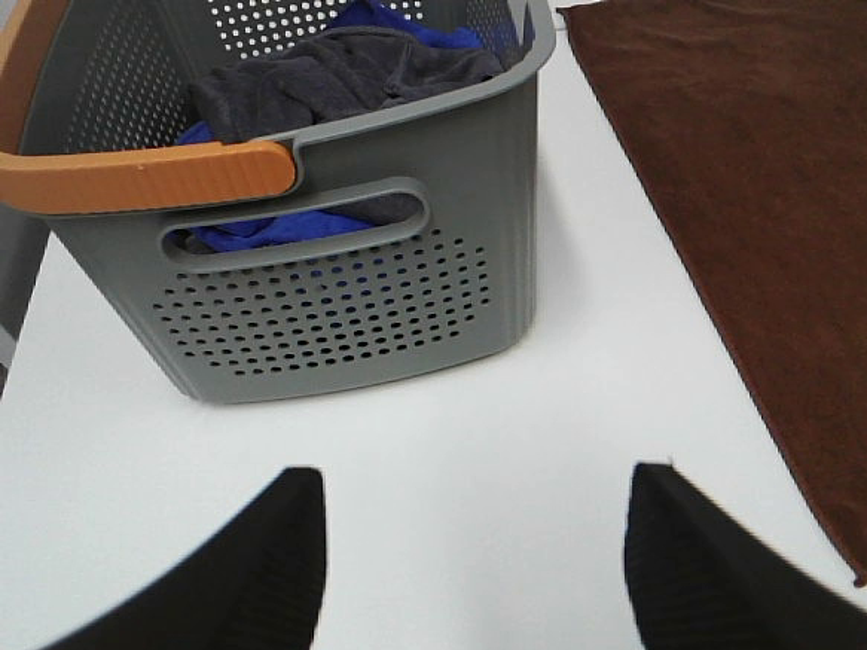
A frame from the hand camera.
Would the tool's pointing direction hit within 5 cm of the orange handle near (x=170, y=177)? No.
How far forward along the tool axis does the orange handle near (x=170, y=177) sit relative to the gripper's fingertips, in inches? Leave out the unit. 7.6
